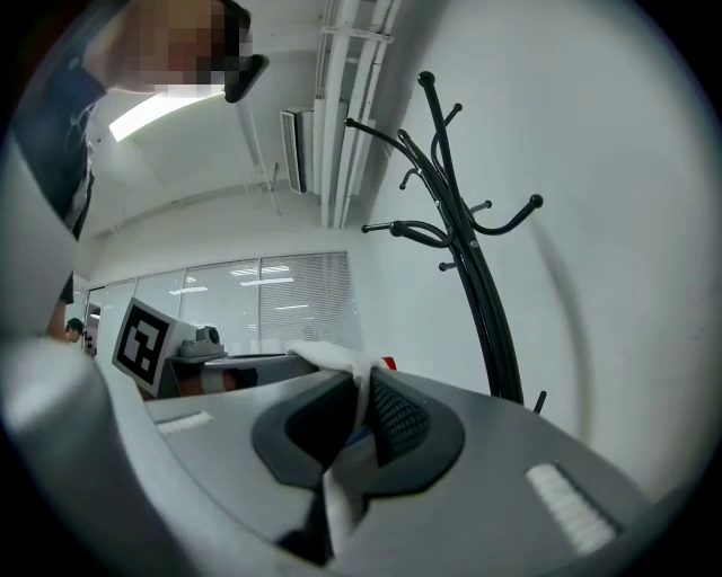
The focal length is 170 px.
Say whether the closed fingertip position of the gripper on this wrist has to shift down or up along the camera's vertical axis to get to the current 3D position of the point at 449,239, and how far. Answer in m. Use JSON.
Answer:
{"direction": "up", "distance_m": 0.121}

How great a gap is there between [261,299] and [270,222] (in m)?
0.997

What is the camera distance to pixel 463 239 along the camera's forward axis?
9.57 inches

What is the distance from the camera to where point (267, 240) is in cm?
189.0

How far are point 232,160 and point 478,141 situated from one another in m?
2.542

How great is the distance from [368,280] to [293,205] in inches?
56.08

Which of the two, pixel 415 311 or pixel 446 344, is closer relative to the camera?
pixel 446 344

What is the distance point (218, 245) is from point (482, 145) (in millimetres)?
2609

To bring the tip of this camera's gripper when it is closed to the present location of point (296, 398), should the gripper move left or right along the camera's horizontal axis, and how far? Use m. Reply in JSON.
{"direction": "left", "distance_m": 0.022}

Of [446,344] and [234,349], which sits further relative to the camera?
[234,349]

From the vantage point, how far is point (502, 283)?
0.500m

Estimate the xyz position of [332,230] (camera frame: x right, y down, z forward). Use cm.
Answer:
(-38.1, -66.1, 209.2)

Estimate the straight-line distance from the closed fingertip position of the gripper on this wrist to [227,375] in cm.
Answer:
10.6

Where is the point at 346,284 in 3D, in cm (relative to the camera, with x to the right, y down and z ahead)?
(-17.3, 2.5, 190.6)

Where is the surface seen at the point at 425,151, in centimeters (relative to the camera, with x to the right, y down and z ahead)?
(36.6, -75.4, 80.4)

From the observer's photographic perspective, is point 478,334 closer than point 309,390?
No

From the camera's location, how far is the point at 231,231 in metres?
1.837

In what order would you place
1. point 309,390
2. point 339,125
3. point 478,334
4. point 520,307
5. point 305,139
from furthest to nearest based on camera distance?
point 305,139, point 339,125, point 520,307, point 478,334, point 309,390

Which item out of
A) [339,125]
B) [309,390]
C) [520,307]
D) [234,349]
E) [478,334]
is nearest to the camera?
[309,390]

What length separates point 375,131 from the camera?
0.310 meters

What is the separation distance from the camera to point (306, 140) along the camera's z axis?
128.5 cm

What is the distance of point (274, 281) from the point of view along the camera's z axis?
1.767m

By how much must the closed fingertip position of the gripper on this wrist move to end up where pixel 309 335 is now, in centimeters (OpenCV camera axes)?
(-53.4, 49.3, 156.1)

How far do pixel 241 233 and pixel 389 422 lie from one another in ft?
8.031

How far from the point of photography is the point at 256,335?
5.133 ft

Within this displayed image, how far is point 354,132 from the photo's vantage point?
1.112 metres

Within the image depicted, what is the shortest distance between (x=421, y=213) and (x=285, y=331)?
1.620m
